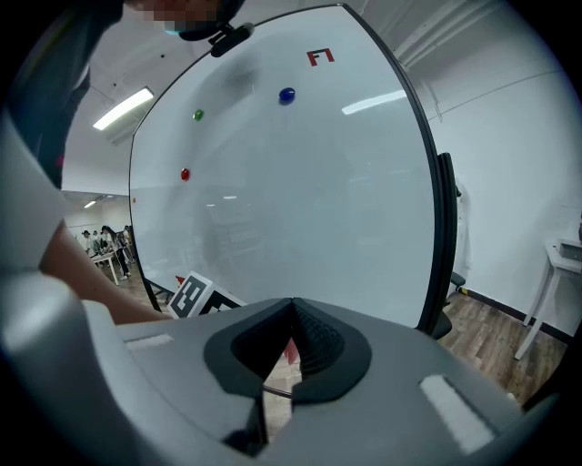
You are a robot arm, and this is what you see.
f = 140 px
1. From the camera, how far is pixel <190, 241>? (in meters) Roughly is fine.
0.32
2. How much distance separates the camera from pixel <348, 153>? (in meters) Roughly is fine.
0.17
3. Estimate the camera's range to pixel <338, 106>. (in meters) Roughly is fine.
0.16
4. Is pixel <298, 237> less than 0.3 m from the camera?
yep
5. How far from the camera would you say pixel <369, 120> is? (in meters) Roughly is fine.
0.15
6. What's the camera depth reading for pixel <186, 194>? (in meters) Roughly is fine.
0.29
